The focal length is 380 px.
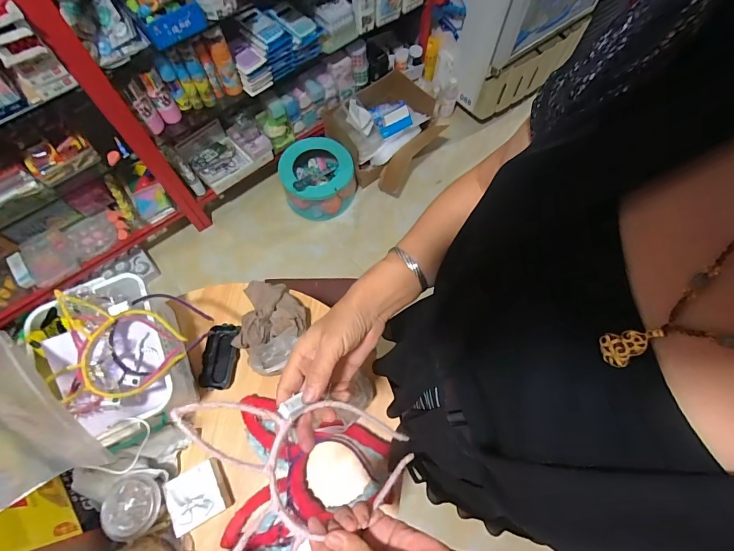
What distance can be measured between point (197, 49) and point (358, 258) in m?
0.810

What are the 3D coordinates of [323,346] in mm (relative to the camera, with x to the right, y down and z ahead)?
(-40, 65, 346)

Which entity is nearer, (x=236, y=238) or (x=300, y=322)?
(x=300, y=322)

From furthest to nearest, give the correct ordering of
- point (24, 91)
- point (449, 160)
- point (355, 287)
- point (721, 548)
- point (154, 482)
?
point (449, 160) > point (24, 91) > point (154, 482) > point (355, 287) > point (721, 548)

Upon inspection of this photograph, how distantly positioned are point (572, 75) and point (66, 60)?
1.063 metres

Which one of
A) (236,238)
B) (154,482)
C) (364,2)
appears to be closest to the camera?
(154,482)

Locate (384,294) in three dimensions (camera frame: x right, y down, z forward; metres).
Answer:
(0.018, 0.019, 0.391)

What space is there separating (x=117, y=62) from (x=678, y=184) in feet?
3.830

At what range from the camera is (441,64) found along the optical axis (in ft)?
5.089

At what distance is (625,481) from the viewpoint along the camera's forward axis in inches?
7.22

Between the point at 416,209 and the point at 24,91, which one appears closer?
the point at 24,91

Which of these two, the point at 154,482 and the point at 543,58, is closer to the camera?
the point at 154,482

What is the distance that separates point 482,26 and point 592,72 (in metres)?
1.488

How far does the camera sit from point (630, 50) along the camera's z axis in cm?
21.5

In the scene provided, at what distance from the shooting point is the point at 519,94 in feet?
5.512

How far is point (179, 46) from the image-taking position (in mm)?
1003

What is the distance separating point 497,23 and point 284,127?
2.990ft

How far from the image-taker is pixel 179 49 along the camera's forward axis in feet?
3.311

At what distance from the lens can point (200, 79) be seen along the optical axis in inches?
43.84

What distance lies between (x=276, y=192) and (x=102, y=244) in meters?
0.654

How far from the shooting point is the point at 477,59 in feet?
5.129

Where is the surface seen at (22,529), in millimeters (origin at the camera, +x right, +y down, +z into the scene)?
(-402, 296, 438)

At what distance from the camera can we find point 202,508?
54.4cm
